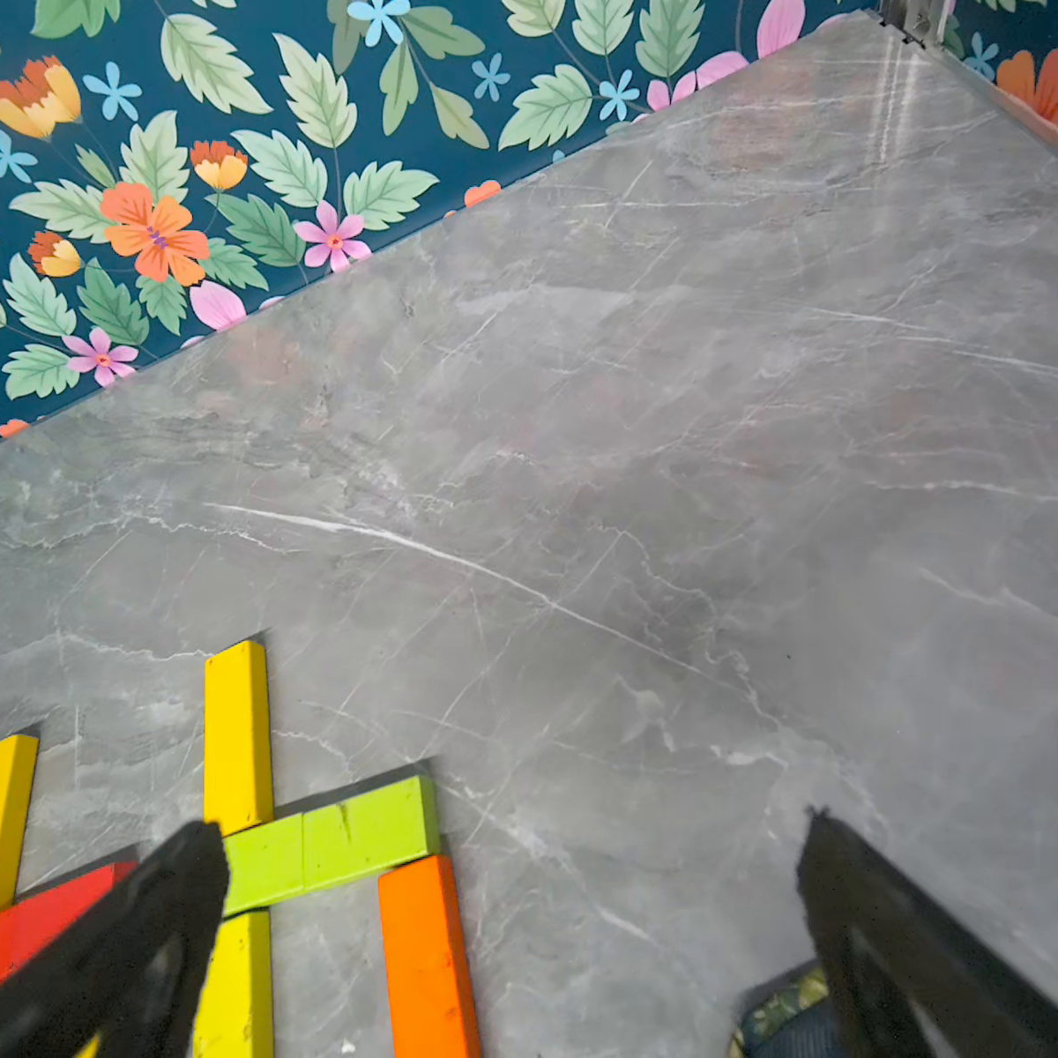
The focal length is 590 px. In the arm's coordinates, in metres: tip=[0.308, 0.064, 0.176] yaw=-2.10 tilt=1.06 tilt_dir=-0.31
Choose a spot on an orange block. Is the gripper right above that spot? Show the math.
Orange block: pixel (430, 997)
Spot straight below the gripper: (646, 895)
Error right in the picture ≈ -0.084 m
Error up in the picture ≈ -0.031 m
Picture right, in the arm's axes = (cos(yaw), sin(yaw)) = (cos(-2.10), sin(-2.10)) = (-0.505, -0.863)
Picture up, in the arm's axes = (-sin(yaw), cos(yaw)) = (0.863, -0.505)
Move = error right * picture right + error up * picture up = -0.084 * (-0.505, -0.863) + (-0.031) * (0.863, -0.505) = (0.016, 0.088) m
Target = tip + move = (0.308, 0.064) + (0.016, 0.088) = (0.324, 0.152) m
Distance to move = sqrt(0.016^2 + 0.088^2) = 0.089 m
Lined up (within 0.02 m)? 0.089 >= 0.02, so no
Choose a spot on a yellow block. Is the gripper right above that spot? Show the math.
Yellow block: pixel (236, 674)
Spot straight below the gripper: (646, 895)
Error right in the picture ≈ -0.204 m
Error up in the picture ≈ 0.096 m
Picture right, in the arm's axes = (cos(yaw), sin(yaw)) = (cos(-2.10), sin(-2.10)) = (-0.505, -0.863)
Picture up, in the arm's axes = (-sin(yaw), cos(yaw)) = (0.863, -0.505)
Move = error right * picture right + error up * picture up = -0.204 * (-0.505, -0.863) + 0.096 * (0.863, -0.505) = (0.186, 0.128) m
Target = tip + move = (0.308, 0.064) + (0.186, 0.128) = (0.494, 0.192) m
Distance to move = sqrt(0.186^2 + 0.128^2) = 0.226 m
Lined up (within 0.02 m)? 0.226 >= 0.02, so no
